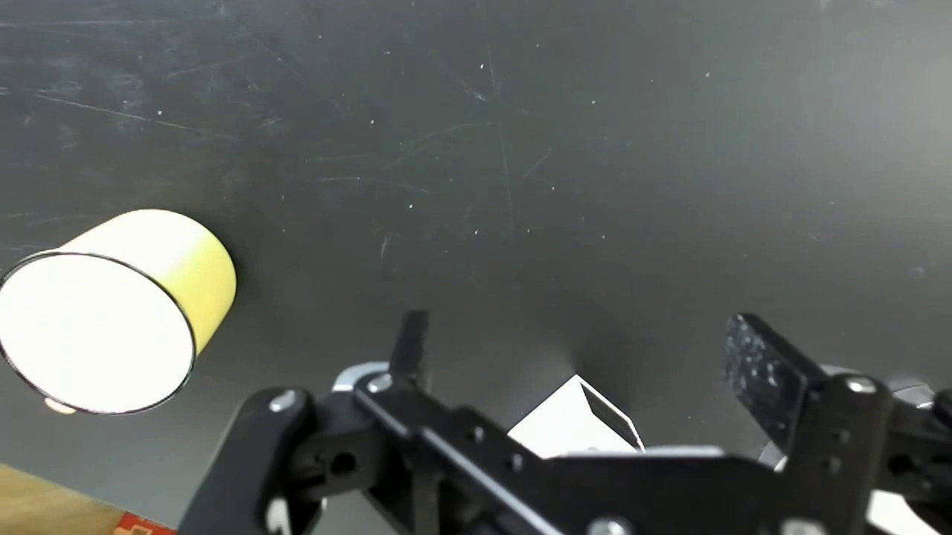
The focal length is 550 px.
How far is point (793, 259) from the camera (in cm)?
37.9
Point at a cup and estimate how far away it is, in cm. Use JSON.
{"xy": [117, 299], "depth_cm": 26.7}
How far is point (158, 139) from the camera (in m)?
0.318
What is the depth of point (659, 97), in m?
0.329
